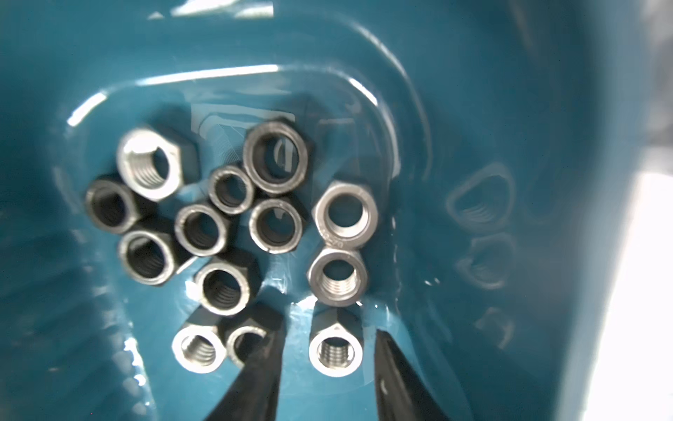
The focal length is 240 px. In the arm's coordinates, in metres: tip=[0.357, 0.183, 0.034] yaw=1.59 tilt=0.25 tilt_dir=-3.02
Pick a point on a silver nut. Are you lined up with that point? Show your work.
Silver nut: at (334, 350)
Where the gripper would land: (332, 338)
Error right in the picture ~ 0.002 m
Error up in the picture ~ -0.011 m
Picture right, in the arm's axes = (cos(yaw), sin(yaw)) = (cos(1.59), sin(1.59)) = (-0.019, 1.000)
Picture up, in the arm's axes = (-sin(yaw), cos(yaw)) = (-1.000, -0.019)
Move = error right * picture right + error up * picture up = 0.002 * (-0.019, 1.000) + (-0.011) * (-1.000, -0.019) = (0.011, 0.002) m
New position = tip + move = (0.357, 0.183) + (0.011, 0.002) = (0.368, 0.185) m
Distance to move = sqrt(0.011**2 + 0.002**2) = 0.011 m
Lined up (within 0.02 m)? 0.011 < 0.02, so yes
